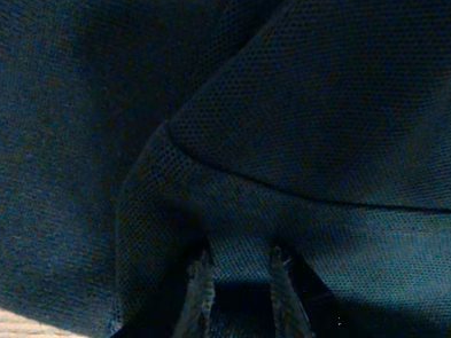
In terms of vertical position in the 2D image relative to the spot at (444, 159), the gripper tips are further down.
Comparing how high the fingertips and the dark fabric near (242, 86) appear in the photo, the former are lower.
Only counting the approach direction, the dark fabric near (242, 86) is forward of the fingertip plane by 1 cm.
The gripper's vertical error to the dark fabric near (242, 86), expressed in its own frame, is 4 cm up.
